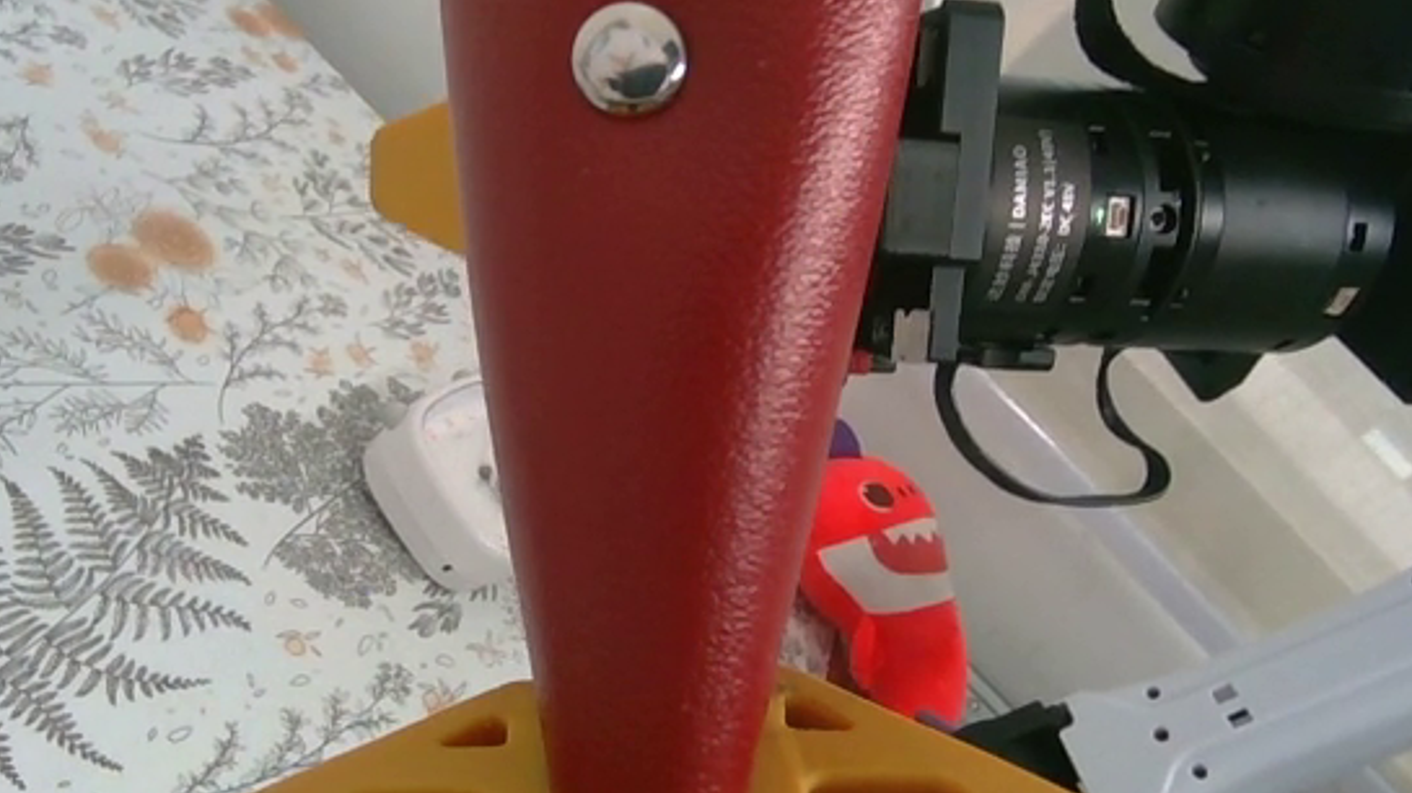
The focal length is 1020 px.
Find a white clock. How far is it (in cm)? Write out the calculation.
Location: (431, 470)
Edge pixels: (419, 403), (450, 587)
Span in pixels = sqrt((450 - 419)^2 + (587 - 403)^2) = 187 px
Actual span ≈ 8.4 cm
Depth = focal length * actual span / span in pixels = 1020 * 8.4 / 187 = 45.8 cm
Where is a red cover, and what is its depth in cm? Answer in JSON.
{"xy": [667, 263], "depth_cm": 5.8}
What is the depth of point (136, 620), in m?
0.352
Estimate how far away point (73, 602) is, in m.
0.342
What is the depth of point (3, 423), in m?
0.367
